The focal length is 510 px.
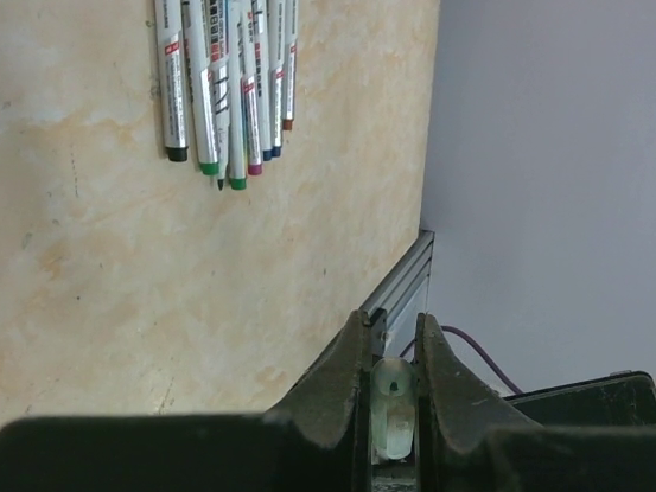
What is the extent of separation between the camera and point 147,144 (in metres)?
0.251

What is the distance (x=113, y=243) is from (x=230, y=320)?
11.5cm

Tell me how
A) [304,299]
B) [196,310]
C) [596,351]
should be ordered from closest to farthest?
[196,310], [304,299], [596,351]

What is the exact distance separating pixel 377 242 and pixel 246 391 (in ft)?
0.802

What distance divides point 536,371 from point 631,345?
0.509 feet

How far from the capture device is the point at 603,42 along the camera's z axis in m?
0.574

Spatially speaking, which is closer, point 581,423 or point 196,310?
point 581,423

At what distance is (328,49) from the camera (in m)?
0.380

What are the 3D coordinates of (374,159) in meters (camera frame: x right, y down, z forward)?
(0.047, -0.086, 0.510)

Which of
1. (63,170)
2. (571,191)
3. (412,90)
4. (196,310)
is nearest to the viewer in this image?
(63,170)

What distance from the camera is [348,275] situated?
510 millimetres

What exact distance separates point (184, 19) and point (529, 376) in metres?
0.749

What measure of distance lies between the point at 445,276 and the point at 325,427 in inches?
30.27

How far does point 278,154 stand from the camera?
33.4 centimetres

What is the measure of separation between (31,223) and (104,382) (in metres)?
0.089

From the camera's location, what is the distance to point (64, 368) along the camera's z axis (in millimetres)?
237

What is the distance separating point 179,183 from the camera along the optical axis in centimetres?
27.6

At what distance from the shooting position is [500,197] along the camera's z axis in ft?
2.343

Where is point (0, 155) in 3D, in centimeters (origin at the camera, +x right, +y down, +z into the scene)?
(-11.3, -3.1, 19.4)

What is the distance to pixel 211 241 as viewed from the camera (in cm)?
30.9

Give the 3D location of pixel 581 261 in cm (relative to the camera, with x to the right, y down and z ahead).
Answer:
(36.1, 2.2, 68.8)

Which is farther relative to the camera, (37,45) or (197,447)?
(37,45)

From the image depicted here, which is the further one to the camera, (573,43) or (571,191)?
(571,191)
